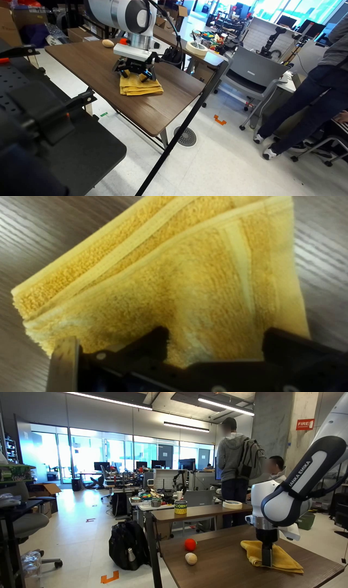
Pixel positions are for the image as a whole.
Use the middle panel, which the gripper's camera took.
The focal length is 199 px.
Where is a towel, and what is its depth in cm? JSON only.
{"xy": [190, 285], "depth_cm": 13.1}
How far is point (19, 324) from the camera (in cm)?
15.3
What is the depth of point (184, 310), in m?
0.136
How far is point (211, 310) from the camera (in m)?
0.134
